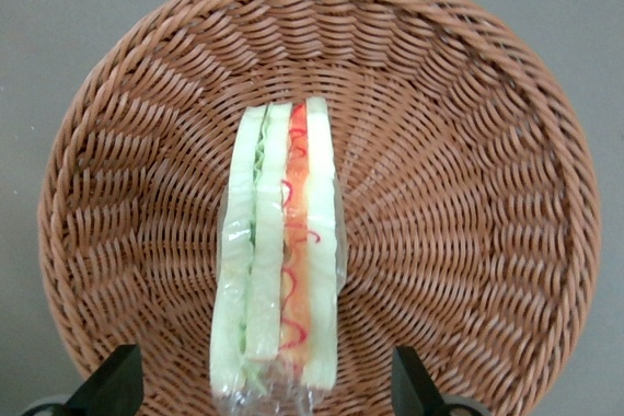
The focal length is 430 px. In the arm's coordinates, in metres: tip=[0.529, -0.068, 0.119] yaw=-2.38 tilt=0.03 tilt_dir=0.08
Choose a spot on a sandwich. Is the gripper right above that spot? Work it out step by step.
Sandwich: pixel (276, 276)
Spot straight below the gripper: (270, 353)
Offset right in the image ≈ 0.002 m
Offset up in the image ≈ 0.028 m
Image right, in the arm's axes = (cos(yaw), sin(yaw)) = (cos(-2.38), sin(-2.38)) = (-0.724, -0.690)
Image up, in the arm's axes = (-sin(yaw), cos(yaw)) = (0.690, -0.724)
Move = offset right · image right + offset up · image up = 0.002 · (-0.724, -0.690) + 0.028 · (0.690, -0.724) = (0.018, -0.022) m
Goal = tip + move = (0.529, -0.068) + (0.018, -0.022) = (0.547, -0.090) m
Length of the move = √(0.018² + (-0.022)²) = 0.028 m
Lined up (within 0.02 m)? 0.028 ≥ 0.02, so no
